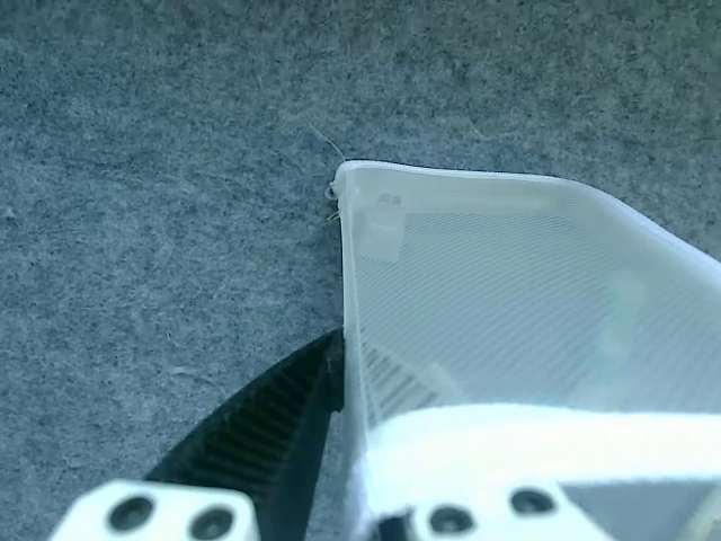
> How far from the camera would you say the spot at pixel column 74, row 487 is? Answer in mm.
about 262 mm
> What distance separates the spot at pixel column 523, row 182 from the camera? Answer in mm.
about 253 mm
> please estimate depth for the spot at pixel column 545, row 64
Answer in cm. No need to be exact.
about 26 cm
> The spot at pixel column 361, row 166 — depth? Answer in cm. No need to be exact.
about 25 cm
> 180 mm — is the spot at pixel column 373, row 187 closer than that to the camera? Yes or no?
no
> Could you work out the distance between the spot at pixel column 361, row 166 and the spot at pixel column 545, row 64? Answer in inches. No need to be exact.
about 4 in
